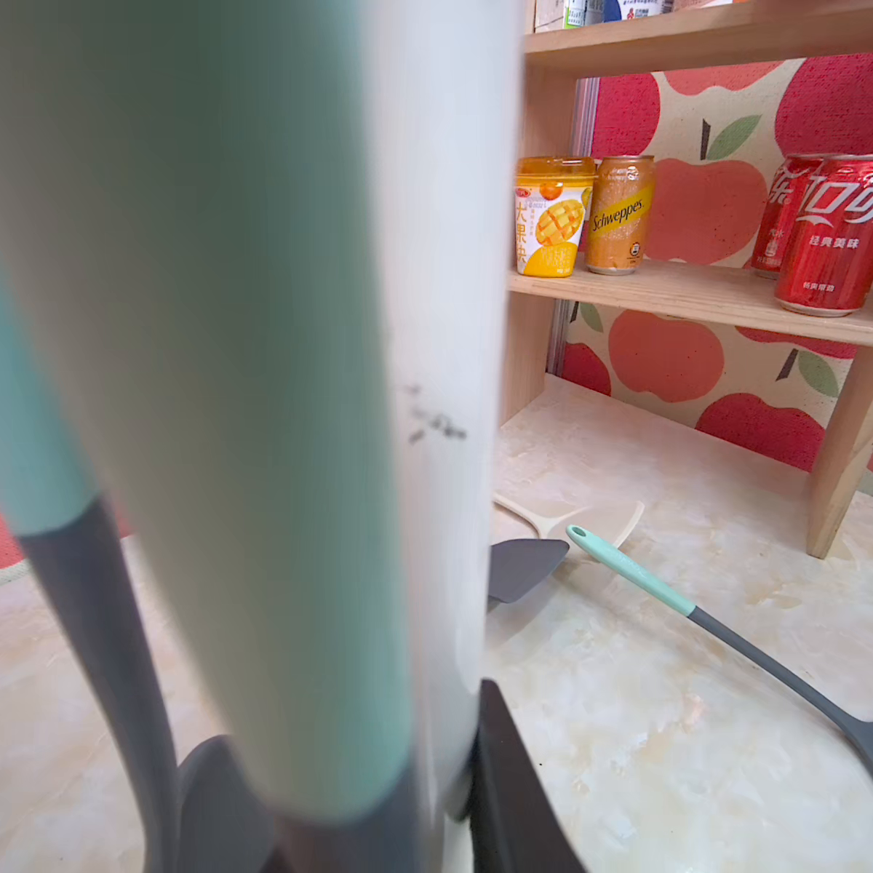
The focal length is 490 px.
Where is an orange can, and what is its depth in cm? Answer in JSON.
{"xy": [621, 214], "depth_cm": 53.0}
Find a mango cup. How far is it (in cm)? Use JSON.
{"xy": [553, 218], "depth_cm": 52.5}
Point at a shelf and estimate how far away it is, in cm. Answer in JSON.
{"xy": [708, 294], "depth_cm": 49.7}
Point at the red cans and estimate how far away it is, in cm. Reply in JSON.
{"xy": [834, 236], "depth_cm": 38.9}
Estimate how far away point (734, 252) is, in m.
0.660
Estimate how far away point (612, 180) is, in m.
0.520
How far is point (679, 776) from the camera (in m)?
0.311
